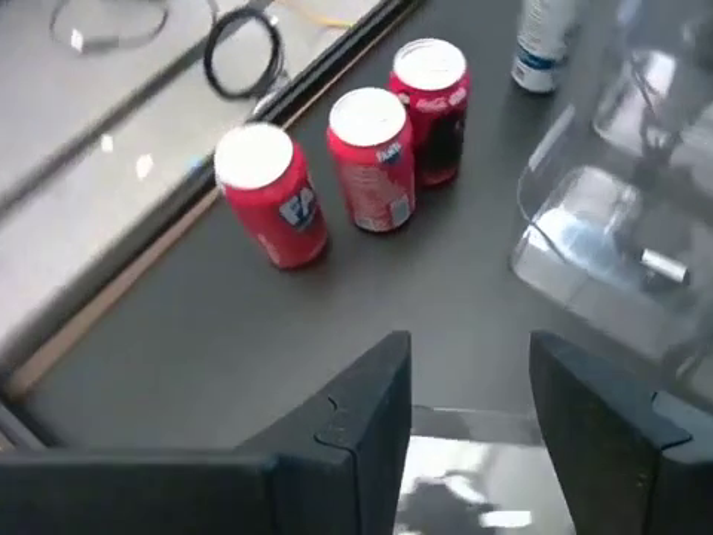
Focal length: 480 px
- My camera shows the red soda can seen at (430, 80); should I move up or down in this frame to point straight at it?
- It has to go up to point at the red soda can seen at (430, 80).
- How far in front of the end effector tip, along its axis, is the red soda can seen at (430, 80), in metres? A rough figure will do.
- 0.30 m from the fingertips.
